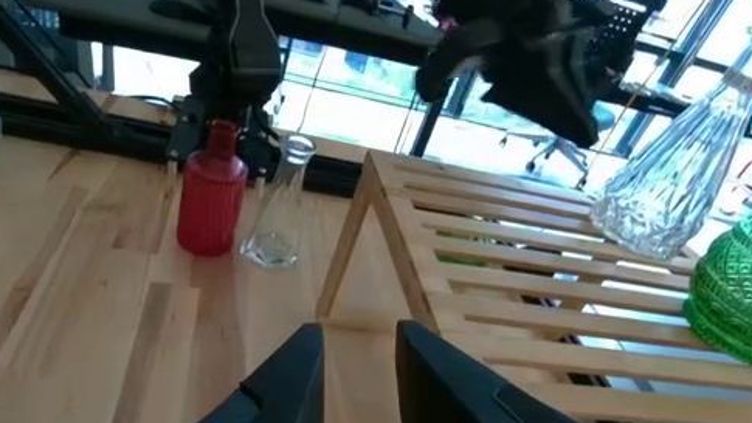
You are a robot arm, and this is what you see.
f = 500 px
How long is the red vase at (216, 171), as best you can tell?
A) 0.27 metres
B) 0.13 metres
B
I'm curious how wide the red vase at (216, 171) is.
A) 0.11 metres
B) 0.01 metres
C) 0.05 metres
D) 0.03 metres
C
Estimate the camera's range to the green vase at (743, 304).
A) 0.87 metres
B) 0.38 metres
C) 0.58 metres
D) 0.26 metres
D
